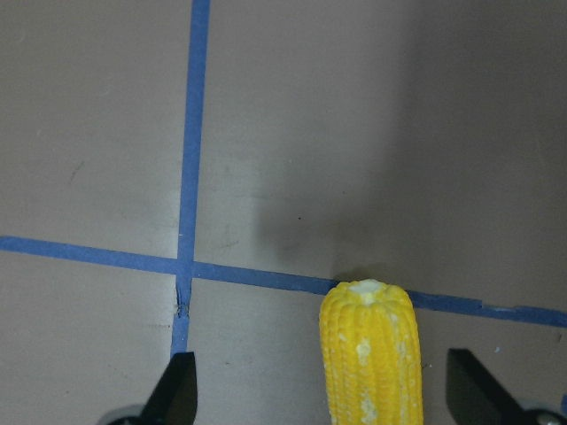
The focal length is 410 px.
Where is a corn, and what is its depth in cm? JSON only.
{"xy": [367, 318], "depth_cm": 19.6}
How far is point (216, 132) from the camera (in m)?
0.229
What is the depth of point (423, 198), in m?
0.227
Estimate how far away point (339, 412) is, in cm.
20.9
